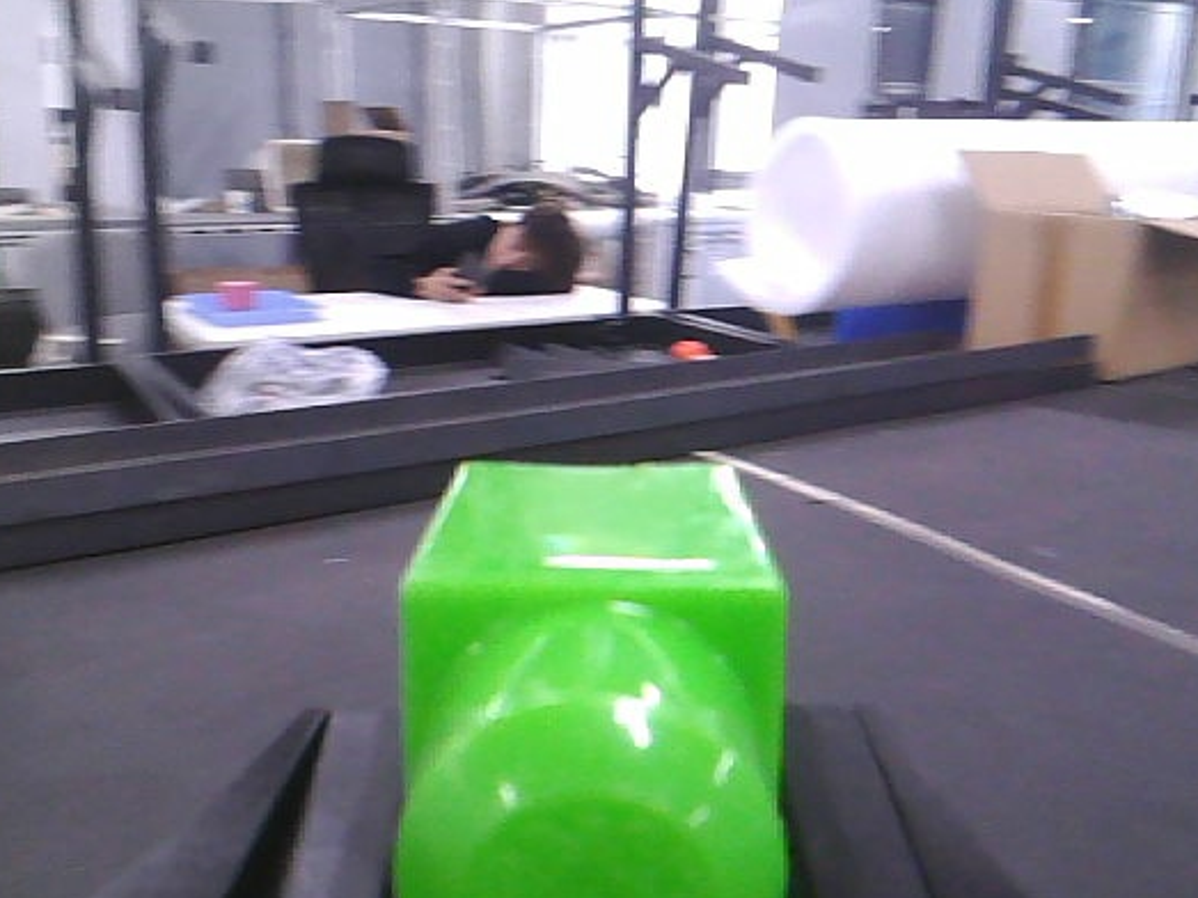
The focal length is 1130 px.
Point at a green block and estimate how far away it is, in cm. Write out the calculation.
Pixel: (594, 580)
Opposite edges: (404, 760), (782, 760)
Span in the image = 782 - 404 = 378 px
Actual span ≈ 3.1 cm
Depth = focal length * actual span / span in the image = 1130 * 3.1 / 378 = 9.3 cm
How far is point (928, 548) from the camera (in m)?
1.06
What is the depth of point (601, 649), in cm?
9.1
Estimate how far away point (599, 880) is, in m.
0.08
